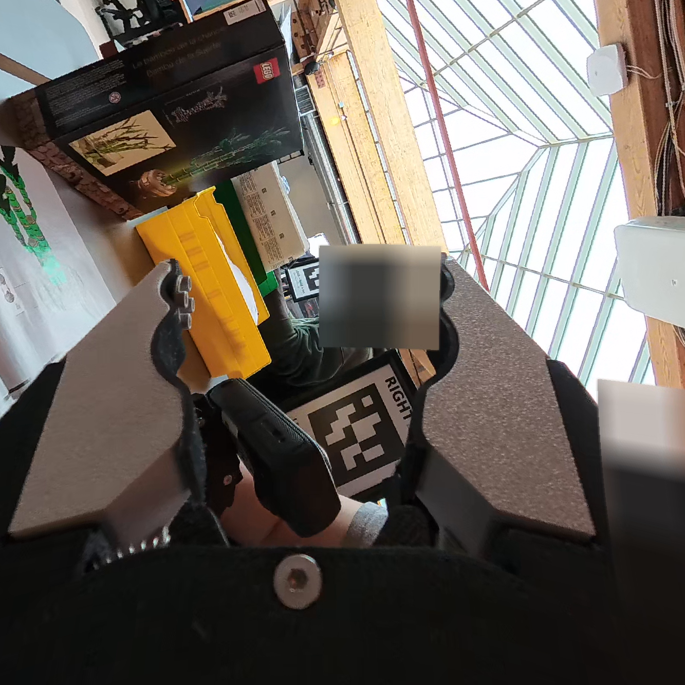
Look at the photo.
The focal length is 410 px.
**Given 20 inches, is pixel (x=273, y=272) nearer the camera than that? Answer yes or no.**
No

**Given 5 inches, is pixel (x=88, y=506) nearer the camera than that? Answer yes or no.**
Yes

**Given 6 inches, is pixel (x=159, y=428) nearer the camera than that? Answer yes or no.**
Yes

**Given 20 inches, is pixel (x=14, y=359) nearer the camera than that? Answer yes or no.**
Yes

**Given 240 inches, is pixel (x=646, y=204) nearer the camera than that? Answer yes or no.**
Yes

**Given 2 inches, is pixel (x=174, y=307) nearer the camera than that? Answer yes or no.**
No

